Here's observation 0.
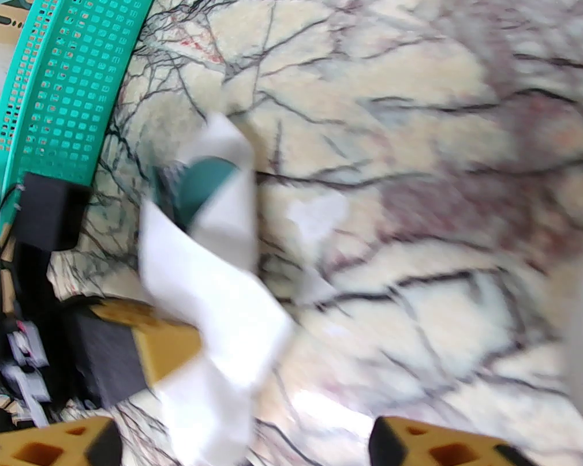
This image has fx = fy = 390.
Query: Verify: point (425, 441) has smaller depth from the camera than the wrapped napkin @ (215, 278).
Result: Yes.
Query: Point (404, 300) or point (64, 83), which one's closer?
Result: Point (404, 300).
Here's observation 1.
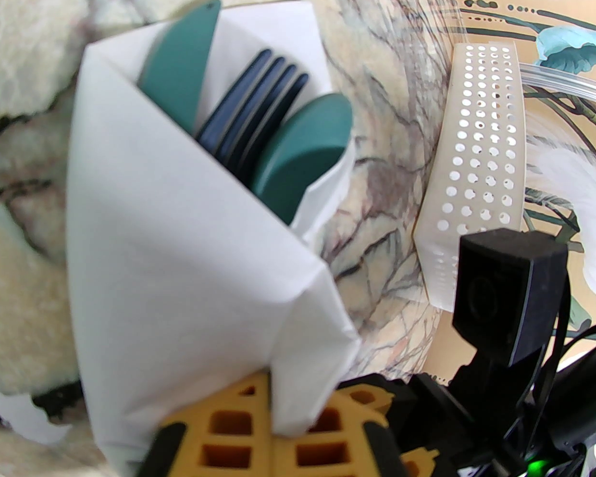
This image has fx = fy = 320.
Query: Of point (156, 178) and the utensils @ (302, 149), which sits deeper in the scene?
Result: The utensils @ (302, 149).
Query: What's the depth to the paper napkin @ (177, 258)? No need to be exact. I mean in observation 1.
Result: Approximately 2 inches.
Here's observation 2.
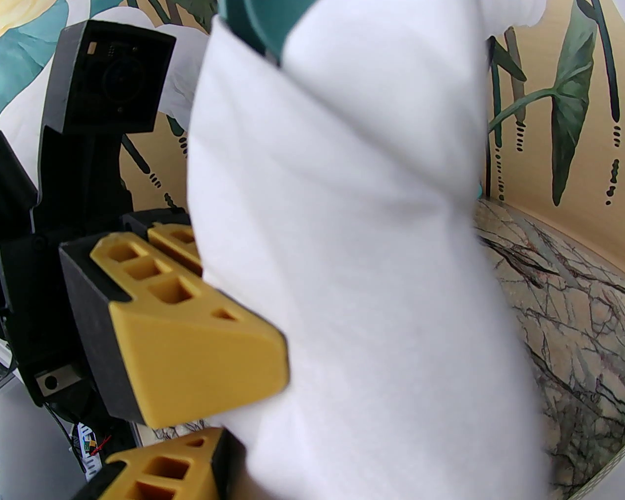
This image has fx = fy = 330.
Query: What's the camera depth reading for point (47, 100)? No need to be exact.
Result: Approximately 3 inches.
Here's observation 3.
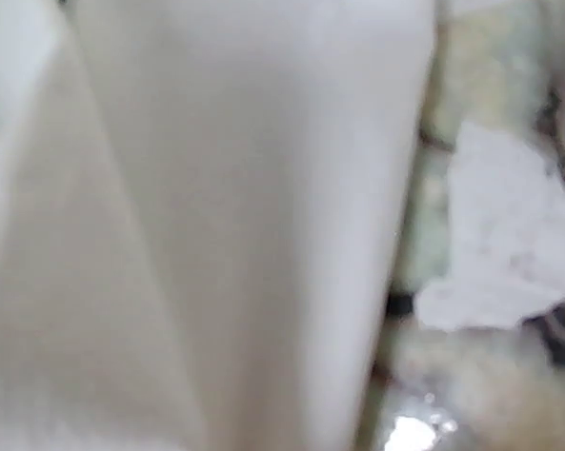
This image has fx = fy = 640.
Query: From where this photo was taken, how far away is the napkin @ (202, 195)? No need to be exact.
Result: Approximately 3 inches.
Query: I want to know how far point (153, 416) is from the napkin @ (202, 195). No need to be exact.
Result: Approximately 1 inch.
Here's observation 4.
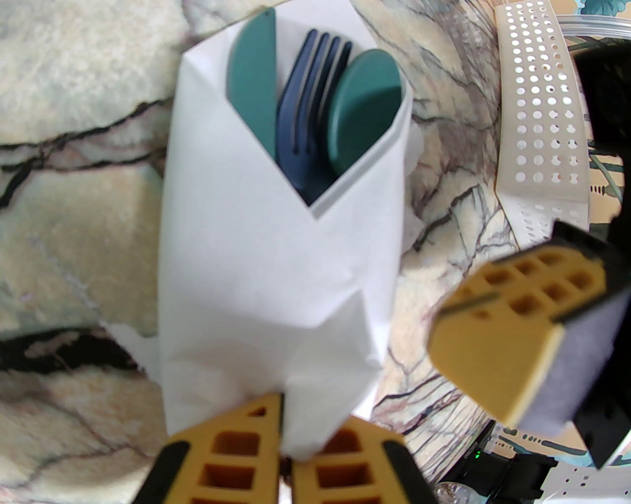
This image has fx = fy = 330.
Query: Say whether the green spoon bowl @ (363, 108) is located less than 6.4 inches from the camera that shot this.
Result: Yes.
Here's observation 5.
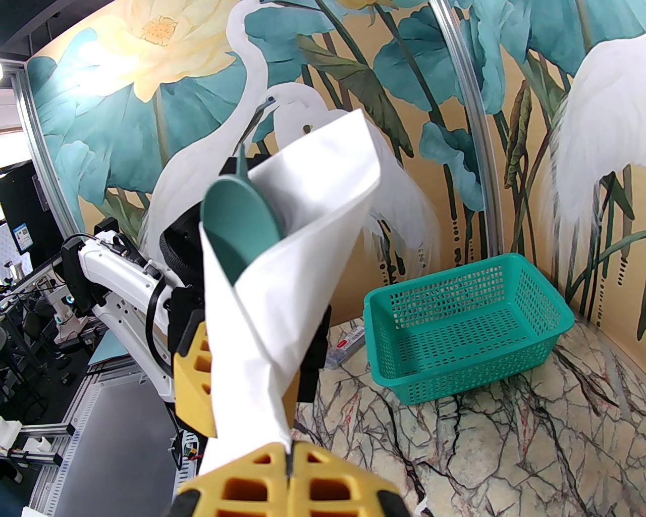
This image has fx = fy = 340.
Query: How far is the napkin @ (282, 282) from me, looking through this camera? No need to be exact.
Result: Approximately 4 inches.
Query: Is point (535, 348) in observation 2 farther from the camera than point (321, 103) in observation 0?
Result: Yes.
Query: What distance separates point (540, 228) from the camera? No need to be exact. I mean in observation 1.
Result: Approximately 20 inches.
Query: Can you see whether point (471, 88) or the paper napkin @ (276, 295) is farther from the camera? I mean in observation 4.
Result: Point (471, 88).
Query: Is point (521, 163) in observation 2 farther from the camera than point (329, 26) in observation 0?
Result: Yes.
